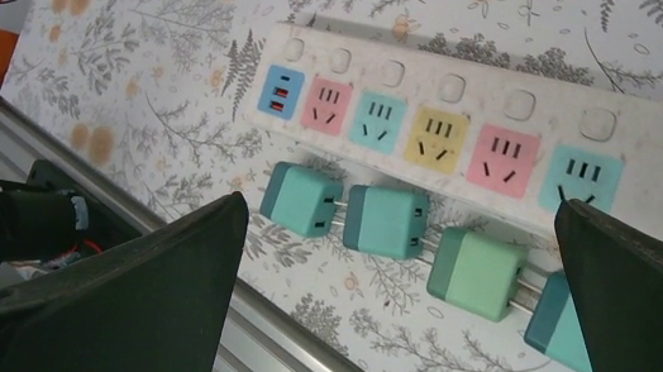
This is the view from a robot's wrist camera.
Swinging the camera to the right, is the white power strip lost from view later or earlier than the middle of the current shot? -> later
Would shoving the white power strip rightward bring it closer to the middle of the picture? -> no
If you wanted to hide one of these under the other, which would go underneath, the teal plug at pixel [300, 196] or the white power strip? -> the teal plug
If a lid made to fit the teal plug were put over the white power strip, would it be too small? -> yes
